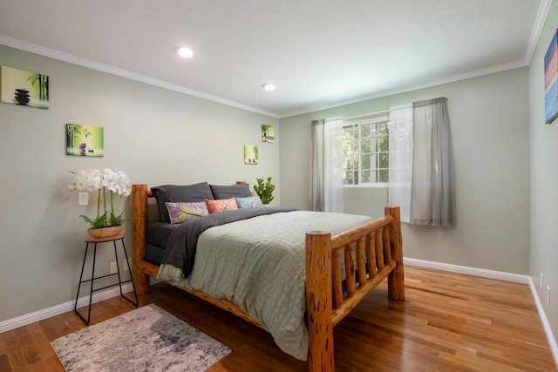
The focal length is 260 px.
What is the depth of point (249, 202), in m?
3.31
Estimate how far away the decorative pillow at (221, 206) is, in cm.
293.0
